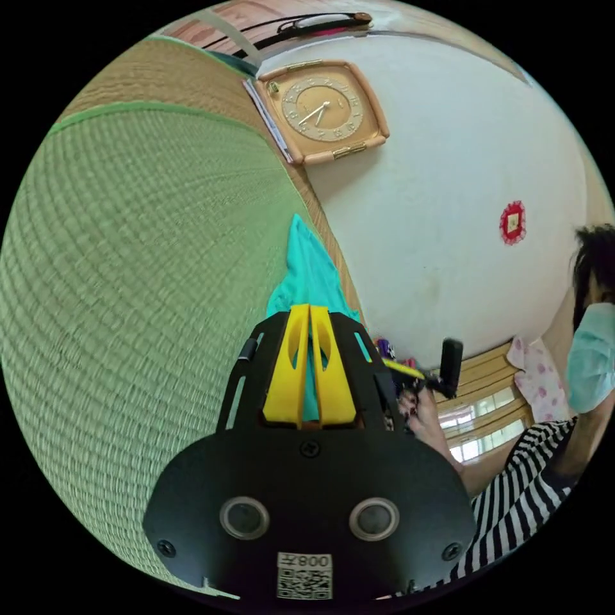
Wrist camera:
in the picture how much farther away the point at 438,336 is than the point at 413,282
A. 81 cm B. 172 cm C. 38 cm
C. 38 cm
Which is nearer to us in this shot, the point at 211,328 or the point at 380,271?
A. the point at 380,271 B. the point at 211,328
B. the point at 211,328
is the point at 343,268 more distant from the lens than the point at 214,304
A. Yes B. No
A. Yes
